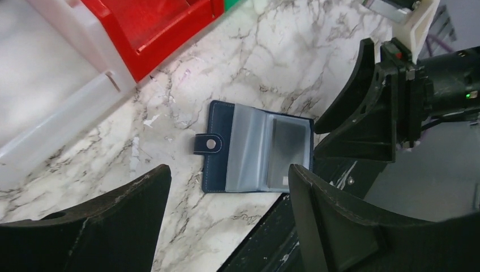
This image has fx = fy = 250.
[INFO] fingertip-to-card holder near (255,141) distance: 14.5 cm
